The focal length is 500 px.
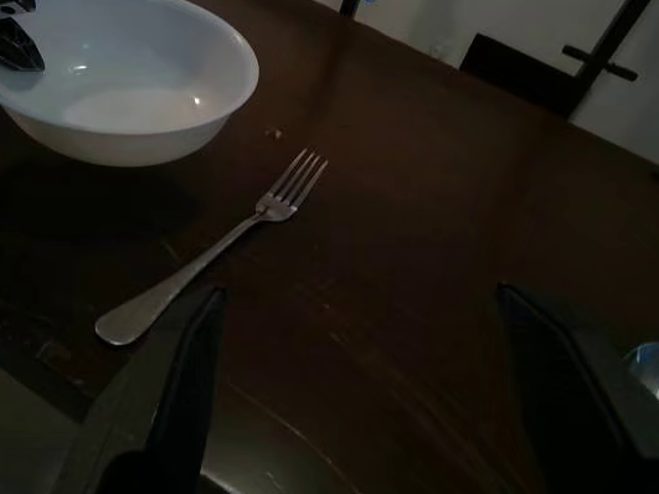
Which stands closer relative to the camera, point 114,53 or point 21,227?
point 21,227

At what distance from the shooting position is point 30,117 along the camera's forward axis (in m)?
0.23

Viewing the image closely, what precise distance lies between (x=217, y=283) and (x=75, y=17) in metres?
0.20

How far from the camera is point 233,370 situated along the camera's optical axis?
0.22 m

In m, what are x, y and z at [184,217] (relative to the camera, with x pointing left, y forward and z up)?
(0.083, 0.282, 0.017)

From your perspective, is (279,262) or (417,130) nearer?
(279,262)

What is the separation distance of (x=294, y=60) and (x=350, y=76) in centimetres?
6.4

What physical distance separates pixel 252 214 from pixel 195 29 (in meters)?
0.14

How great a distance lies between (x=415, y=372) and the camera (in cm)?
25.7

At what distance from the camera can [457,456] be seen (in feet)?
0.75

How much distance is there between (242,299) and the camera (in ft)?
0.83

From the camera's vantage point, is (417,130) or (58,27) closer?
(58,27)

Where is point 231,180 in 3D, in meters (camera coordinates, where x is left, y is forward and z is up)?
(0.064, 0.322, 0.043)

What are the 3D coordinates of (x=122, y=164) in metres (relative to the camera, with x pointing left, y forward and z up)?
(0.109, 0.258, 0.043)

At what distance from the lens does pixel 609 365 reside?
78 millimetres

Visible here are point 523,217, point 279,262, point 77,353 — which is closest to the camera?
point 77,353

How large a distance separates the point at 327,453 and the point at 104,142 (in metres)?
0.18

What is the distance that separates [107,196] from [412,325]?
0.605ft

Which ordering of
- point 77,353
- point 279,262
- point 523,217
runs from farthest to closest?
point 523,217 > point 279,262 > point 77,353

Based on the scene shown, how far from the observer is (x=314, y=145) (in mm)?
392

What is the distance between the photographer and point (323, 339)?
253 millimetres

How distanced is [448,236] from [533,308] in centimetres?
27.6

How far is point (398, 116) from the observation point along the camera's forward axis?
1.646 feet
